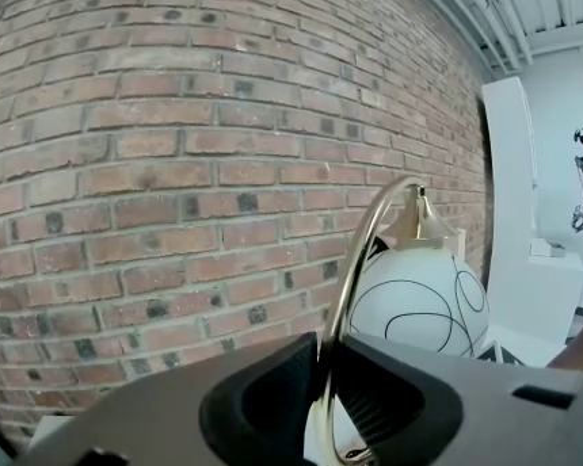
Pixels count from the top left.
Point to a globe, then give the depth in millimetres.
(419,300), 113 mm
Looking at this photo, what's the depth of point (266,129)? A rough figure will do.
396 mm.
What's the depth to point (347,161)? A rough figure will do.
484 mm.
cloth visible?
No.
